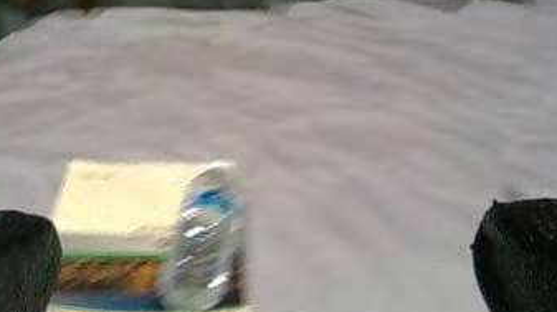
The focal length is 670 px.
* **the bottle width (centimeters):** 5.7
